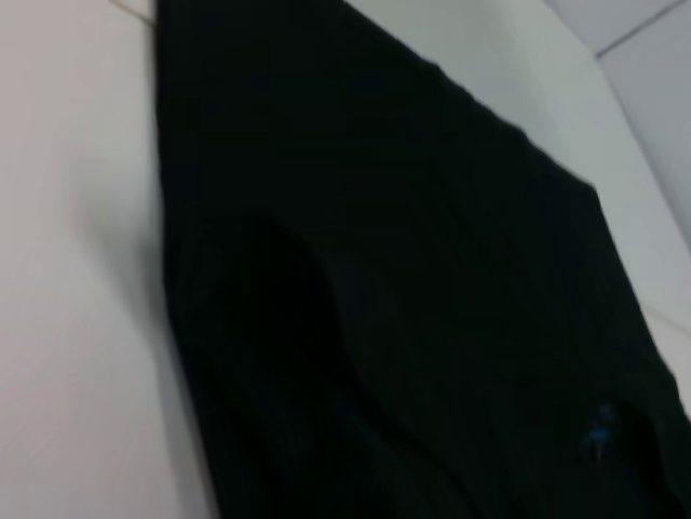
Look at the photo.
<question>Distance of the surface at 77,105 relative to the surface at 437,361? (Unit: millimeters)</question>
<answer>198 millimeters</answer>
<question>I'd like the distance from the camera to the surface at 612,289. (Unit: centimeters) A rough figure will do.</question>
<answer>57 centimeters</answer>
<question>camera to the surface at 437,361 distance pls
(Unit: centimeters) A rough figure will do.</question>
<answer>33 centimeters</answer>
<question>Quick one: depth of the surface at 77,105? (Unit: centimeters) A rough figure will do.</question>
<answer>24 centimeters</answer>
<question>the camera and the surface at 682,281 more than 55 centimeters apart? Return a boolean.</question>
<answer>true</answer>
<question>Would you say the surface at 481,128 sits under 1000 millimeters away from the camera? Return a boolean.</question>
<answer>true</answer>
